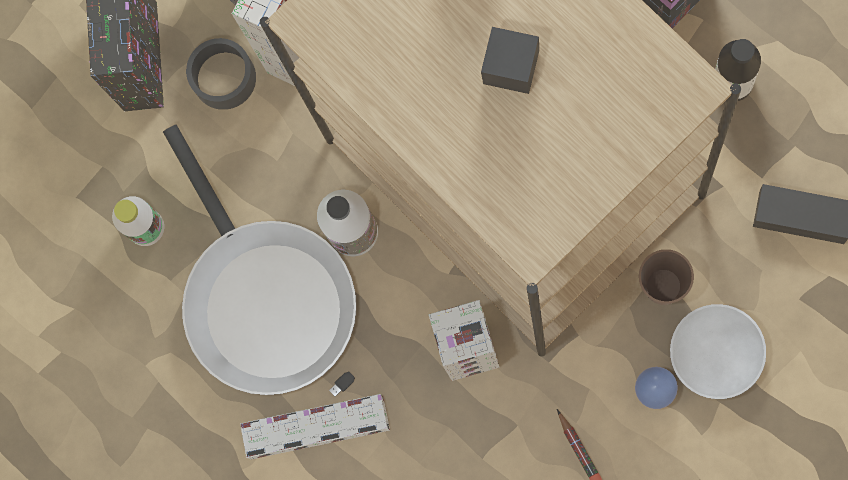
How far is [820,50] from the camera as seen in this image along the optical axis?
2.717 m

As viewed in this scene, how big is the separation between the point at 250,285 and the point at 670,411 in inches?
23.79

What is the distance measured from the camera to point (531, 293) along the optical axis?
2.094 m

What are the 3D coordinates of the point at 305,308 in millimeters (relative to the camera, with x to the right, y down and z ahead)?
(-164, 95, 2706)

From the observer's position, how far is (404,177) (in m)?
2.324

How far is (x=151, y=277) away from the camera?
2.734 m

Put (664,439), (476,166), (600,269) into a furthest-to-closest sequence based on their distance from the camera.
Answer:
(664,439)
(600,269)
(476,166)

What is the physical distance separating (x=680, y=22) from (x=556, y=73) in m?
0.654

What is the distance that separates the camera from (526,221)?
210.8 centimetres

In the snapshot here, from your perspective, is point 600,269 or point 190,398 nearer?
point 600,269

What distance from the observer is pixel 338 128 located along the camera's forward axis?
2.540m

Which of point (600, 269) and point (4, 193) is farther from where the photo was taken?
point (4, 193)

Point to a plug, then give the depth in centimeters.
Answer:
[342,383], 267.9 centimeters

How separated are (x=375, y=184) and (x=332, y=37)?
581 millimetres

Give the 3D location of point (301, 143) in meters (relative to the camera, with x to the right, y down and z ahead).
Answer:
(-0.173, -0.136, 2.751)

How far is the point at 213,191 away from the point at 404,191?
1.052ft

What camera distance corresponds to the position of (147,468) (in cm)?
268.8

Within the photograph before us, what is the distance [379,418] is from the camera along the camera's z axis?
263.6 centimetres

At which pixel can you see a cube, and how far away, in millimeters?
(510, 60), 2087 millimeters
